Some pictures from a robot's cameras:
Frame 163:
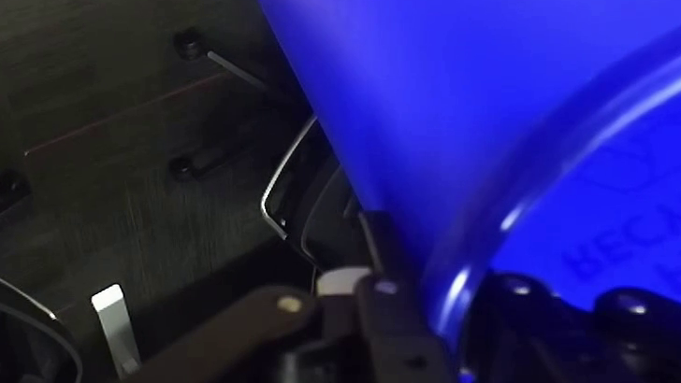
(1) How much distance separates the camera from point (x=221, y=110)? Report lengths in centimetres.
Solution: 179.0 centimetres
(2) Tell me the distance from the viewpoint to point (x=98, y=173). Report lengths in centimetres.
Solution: 166.4 centimetres
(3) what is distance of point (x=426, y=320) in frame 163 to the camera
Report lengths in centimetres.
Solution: 12.0 centimetres
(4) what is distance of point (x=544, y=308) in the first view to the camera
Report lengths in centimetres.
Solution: 12.3 centimetres
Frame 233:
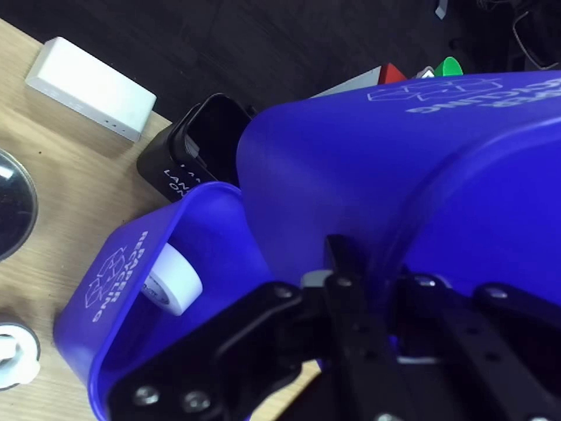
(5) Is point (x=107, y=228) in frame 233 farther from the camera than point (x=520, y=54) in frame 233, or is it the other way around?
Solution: point (x=520, y=54) in frame 233
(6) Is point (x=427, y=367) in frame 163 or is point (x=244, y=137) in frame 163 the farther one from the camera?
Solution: point (x=244, y=137) in frame 163
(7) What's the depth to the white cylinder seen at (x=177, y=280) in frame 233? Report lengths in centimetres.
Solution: 66.0 centimetres
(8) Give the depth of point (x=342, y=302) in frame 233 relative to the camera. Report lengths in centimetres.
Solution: 11.3 centimetres
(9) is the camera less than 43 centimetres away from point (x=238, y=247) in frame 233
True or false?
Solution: false
